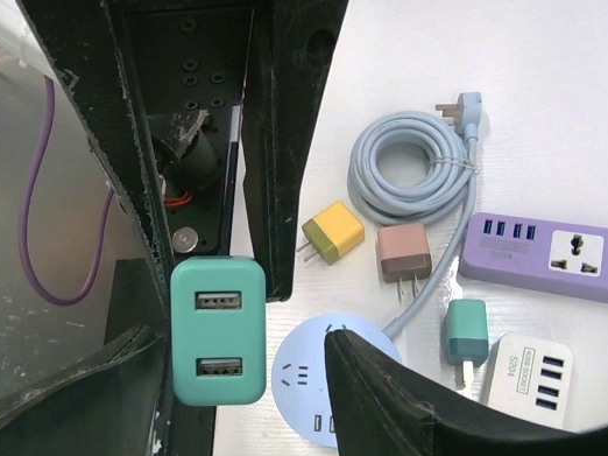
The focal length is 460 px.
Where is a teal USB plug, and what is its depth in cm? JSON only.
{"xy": [218, 292], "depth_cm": 12.5}
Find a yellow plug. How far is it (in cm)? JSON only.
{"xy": [334, 232], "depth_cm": 41.5}
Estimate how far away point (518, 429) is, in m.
0.064
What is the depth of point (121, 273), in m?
0.504
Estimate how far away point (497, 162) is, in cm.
41.7
